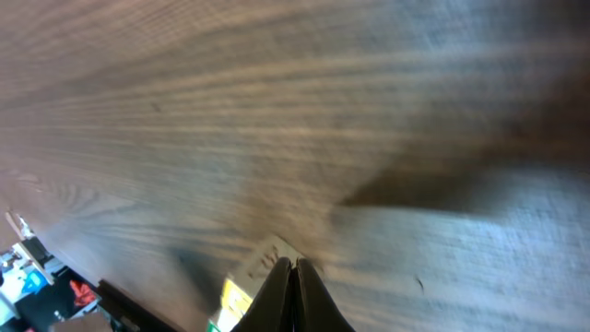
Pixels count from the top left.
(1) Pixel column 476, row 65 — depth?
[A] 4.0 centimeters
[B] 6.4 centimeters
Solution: [B]
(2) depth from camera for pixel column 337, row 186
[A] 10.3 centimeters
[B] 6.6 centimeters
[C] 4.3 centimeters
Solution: [A]
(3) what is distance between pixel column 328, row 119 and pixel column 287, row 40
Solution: 2.6 centimeters
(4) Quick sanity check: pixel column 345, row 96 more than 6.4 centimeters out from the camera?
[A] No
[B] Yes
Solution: [B]
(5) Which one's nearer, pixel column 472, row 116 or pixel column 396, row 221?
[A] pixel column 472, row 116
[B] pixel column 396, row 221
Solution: [A]
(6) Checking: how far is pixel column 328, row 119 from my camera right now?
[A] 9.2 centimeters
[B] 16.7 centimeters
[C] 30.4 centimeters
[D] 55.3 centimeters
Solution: [A]
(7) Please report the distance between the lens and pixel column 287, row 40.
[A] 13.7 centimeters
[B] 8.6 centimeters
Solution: [B]
